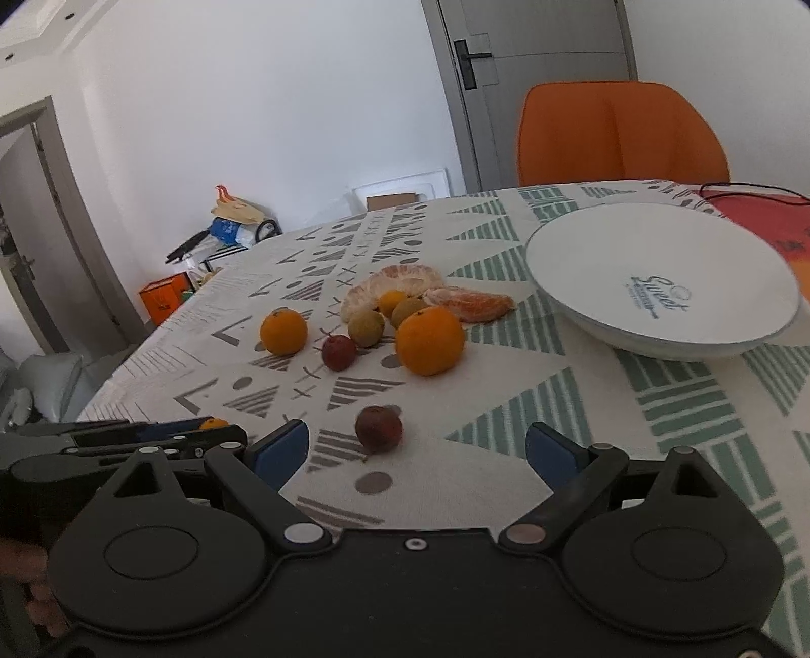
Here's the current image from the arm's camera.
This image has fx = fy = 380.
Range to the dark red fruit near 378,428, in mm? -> 185 mm or so.
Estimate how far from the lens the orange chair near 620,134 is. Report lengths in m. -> The camera is 0.631 m from the orange chair near 620,134.
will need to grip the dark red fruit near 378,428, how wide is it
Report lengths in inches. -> My estimate is 1.0 in.
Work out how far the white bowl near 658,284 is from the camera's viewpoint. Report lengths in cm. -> 24.0 cm.
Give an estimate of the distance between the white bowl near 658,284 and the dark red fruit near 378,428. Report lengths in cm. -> 22.5 cm
